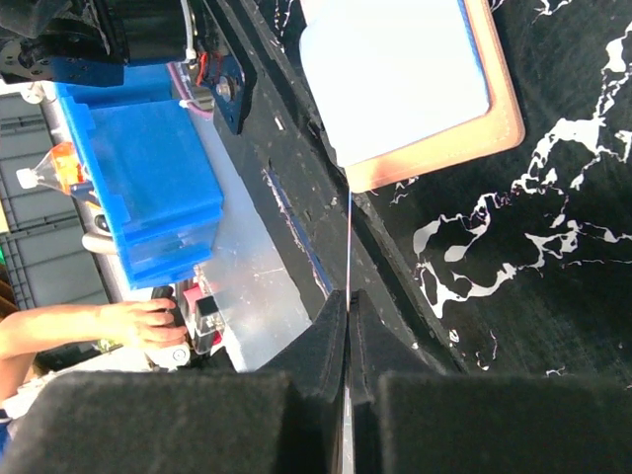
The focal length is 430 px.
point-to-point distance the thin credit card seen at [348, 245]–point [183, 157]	27cm.
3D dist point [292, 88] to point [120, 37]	14cm.
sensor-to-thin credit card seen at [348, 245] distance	26cm.
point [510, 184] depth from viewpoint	14cm.
